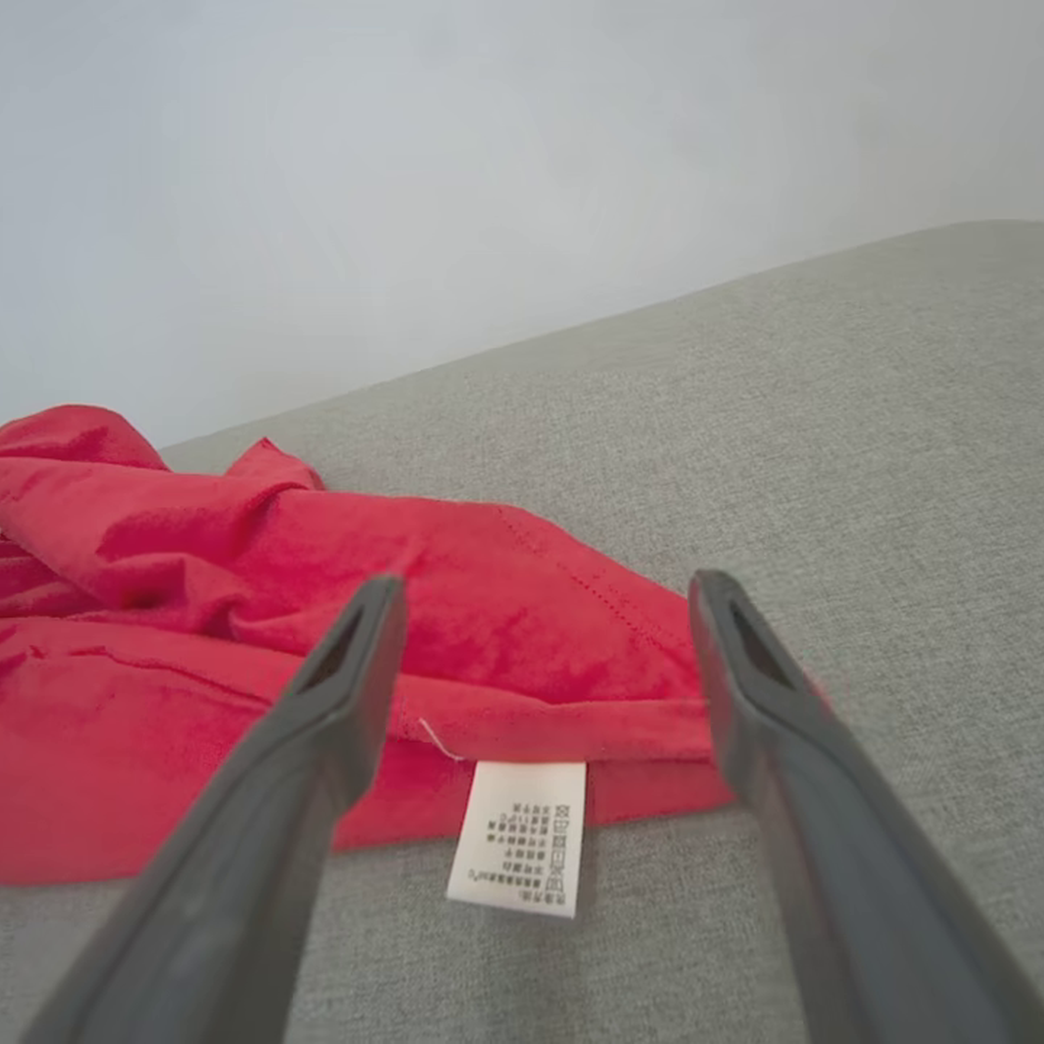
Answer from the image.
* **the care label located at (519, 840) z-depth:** 16.1 centimeters
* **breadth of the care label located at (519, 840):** 2.8 centimeters
